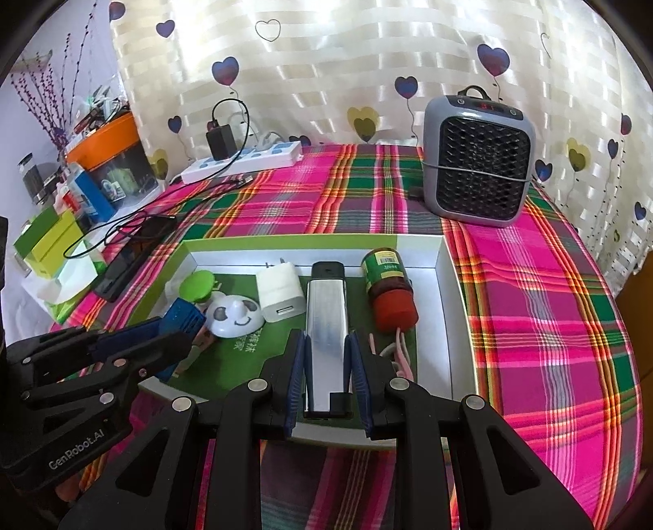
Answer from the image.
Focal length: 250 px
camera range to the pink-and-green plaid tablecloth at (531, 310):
15.2 cm.
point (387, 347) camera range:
14.3 cm.
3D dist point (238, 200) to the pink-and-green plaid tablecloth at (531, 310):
36.6 cm.
